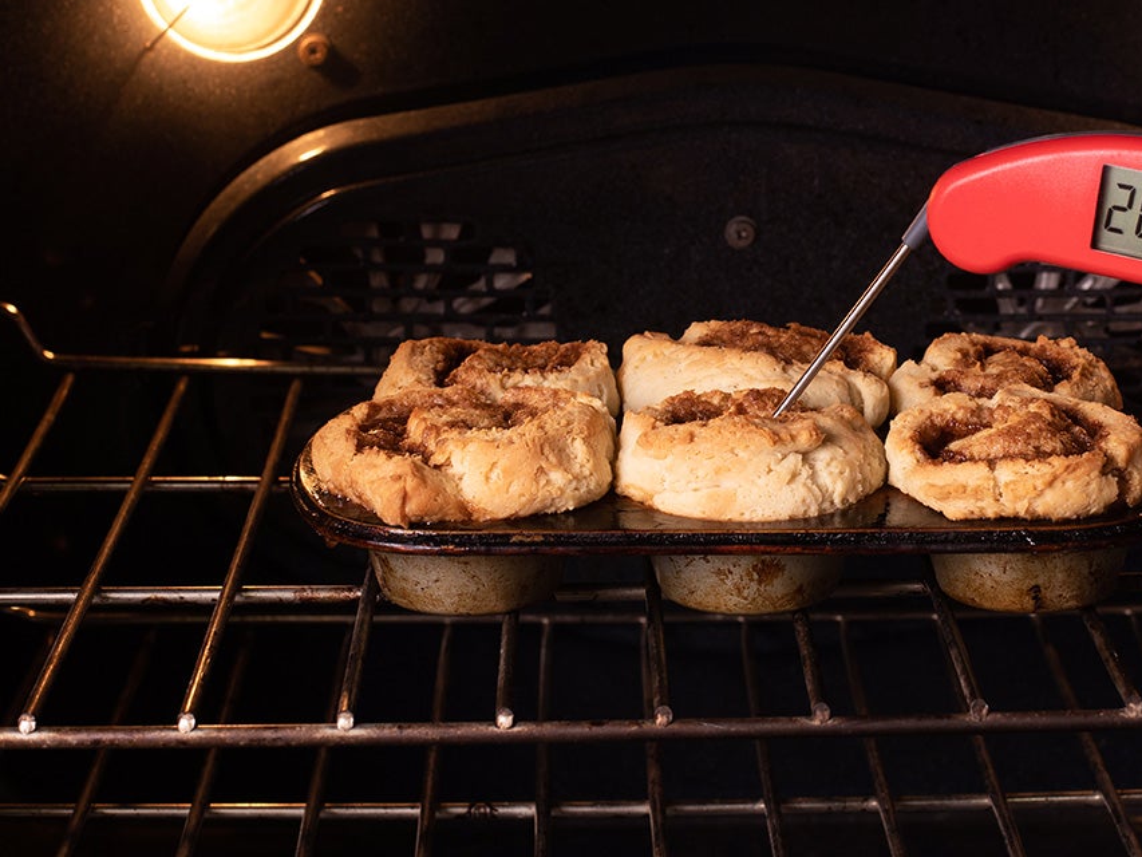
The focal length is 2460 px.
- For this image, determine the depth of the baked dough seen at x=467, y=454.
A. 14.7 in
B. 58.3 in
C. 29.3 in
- C
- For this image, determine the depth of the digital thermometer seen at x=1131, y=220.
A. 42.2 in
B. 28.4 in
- B
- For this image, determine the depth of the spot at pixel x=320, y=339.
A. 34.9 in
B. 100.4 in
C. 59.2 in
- A
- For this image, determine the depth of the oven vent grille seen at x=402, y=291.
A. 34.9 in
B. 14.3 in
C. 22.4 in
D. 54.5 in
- A
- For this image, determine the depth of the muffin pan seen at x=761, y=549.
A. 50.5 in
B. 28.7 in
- B
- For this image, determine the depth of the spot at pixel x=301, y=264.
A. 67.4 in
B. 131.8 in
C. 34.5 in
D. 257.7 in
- C
